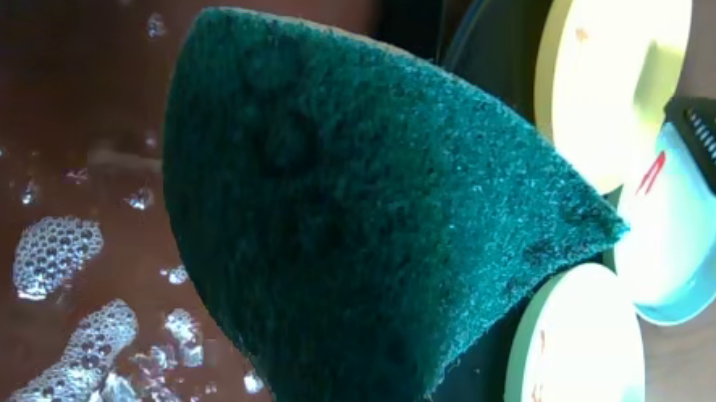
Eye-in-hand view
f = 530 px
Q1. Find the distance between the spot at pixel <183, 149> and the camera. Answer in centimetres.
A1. 7.4 centimetres

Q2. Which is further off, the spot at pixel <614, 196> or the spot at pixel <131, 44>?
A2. the spot at pixel <614, 196>

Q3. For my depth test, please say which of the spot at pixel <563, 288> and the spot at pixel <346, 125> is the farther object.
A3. the spot at pixel <563, 288>

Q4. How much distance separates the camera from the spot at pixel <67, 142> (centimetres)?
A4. 16.0 centimetres

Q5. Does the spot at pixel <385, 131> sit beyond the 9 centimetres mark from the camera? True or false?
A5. false

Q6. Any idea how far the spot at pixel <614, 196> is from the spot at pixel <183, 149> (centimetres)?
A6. 42.2 centimetres

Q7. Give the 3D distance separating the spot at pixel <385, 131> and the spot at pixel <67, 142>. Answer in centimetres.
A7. 13.3 centimetres

